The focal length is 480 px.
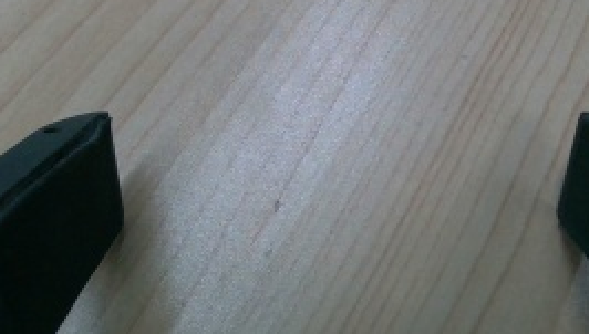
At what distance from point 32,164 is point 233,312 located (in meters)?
0.046

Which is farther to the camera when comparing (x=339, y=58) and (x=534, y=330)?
(x=339, y=58)

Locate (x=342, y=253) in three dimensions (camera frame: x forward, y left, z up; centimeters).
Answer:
(9.8, -1.0, -1.7)

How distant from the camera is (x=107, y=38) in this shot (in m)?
0.117

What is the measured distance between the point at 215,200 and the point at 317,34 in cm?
4.7

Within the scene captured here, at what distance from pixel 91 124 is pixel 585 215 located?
0.087 meters

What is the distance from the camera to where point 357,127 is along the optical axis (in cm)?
10.8

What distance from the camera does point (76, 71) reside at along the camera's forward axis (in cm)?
11.4

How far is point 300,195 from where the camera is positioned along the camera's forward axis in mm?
103

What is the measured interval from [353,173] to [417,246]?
0.020 metres

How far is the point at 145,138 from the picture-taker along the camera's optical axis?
0.108 meters

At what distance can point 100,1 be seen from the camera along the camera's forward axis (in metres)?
0.121

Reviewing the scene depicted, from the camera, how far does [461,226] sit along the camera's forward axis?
0.327 ft

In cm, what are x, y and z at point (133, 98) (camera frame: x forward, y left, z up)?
(11.1, 3.7, 1.6)

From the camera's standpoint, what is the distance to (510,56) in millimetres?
113

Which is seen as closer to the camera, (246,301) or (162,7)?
(246,301)

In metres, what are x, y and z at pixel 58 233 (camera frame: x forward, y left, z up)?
(0.073, 0.035, -0.010)

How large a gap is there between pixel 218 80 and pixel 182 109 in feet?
0.035

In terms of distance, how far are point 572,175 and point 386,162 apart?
3.6 cm

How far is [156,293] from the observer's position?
9.7 cm

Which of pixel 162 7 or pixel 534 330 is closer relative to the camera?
pixel 534 330
